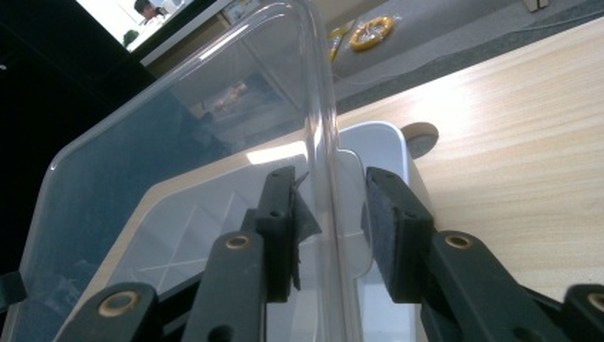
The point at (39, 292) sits 25.1 cm from the camera.
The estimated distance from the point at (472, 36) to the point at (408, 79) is 32.5 cm.
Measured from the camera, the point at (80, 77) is 128.4 cm away.
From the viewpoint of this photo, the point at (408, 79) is 142.7 cm away.
